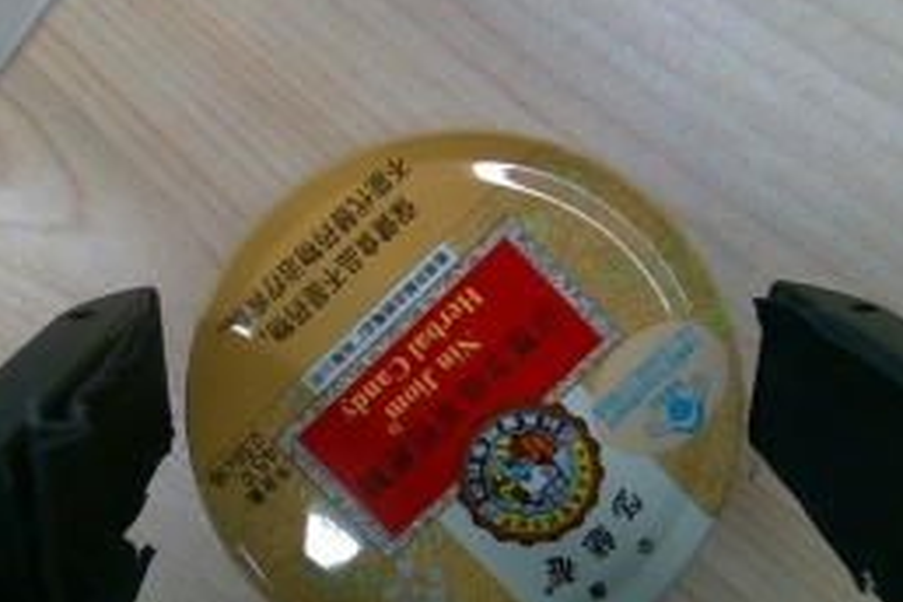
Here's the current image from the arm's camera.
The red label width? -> about 0.6 inches
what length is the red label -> about 1.4 inches
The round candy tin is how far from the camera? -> about 3.7 inches
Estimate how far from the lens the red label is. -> about 3.7 inches
